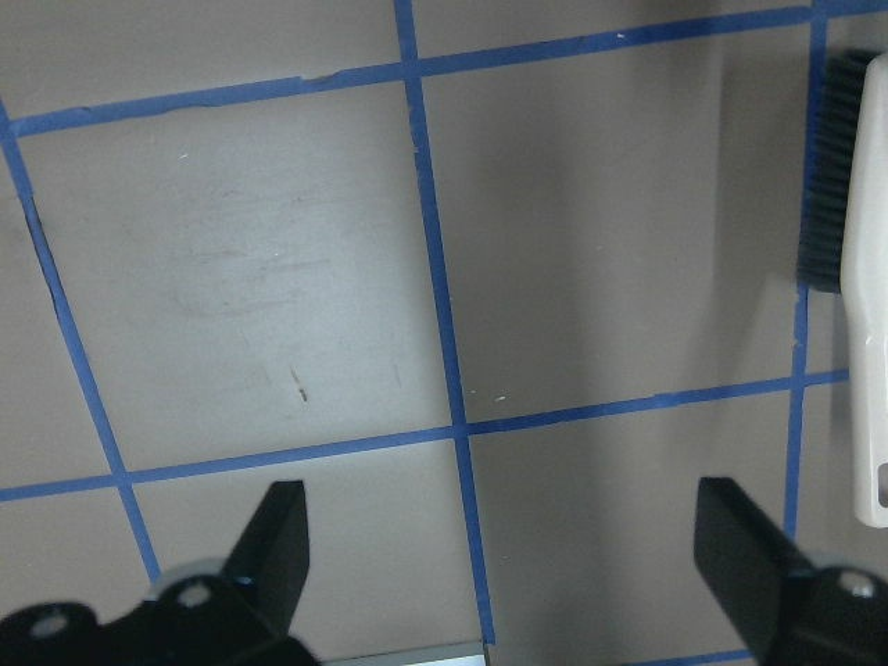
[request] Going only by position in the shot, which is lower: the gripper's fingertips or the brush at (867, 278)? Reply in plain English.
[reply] In the shot, the gripper's fingertips appear lower than the brush at (867, 278).
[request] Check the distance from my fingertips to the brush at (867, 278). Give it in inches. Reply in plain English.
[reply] Around 12.6 in, I'd say.
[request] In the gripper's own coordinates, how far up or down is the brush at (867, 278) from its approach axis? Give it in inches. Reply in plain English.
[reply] Move the gripper 0.9 in up.
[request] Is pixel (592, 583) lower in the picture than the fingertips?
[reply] Yes.
